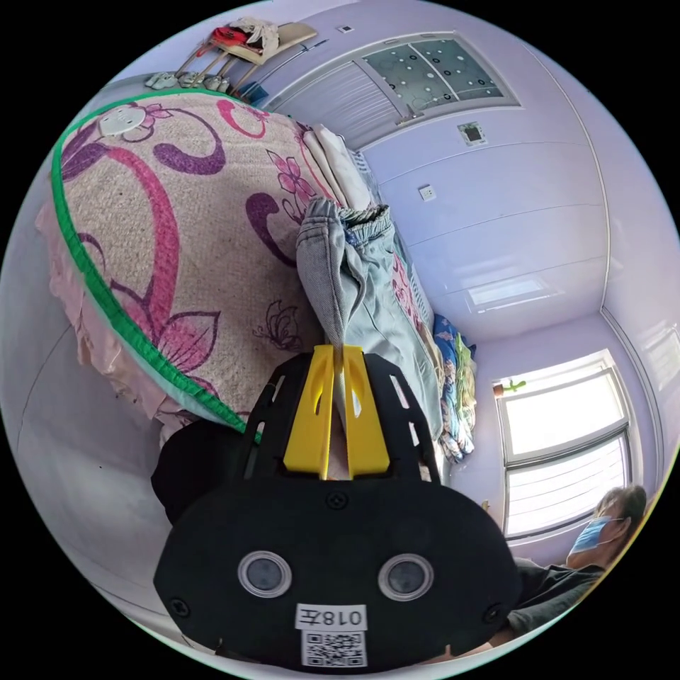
whats closer to the camera the spot at pixel (299, 309) or the spot at pixel (406, 456)
Return JSON.
Answer: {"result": "spot at pixel (406, 456)"}
Depth to the spot at pixel (443, 489), please. Answer in millimetres. Return JSON.
Answer: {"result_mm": 47}
Camera-to-spot at pixel (491, 416) range, in millimetres? Return JSON.
Answer: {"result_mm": 1446}
farther from camera: the spot at pixel (344, 511) or the spot at pixel (481, 204)? Return JSON.
Answer: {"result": "spot at pixel (481, 204)"}
How far does the camera sit from the spot at pixel (467, 231), in millimetres? Return JSON.
Answer: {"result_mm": 1301}
distance the spot at pixel (467, 231) and the spot at pixel (406, 456)
Answer in millimetres. Return JSON.
Answer: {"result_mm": 1884}
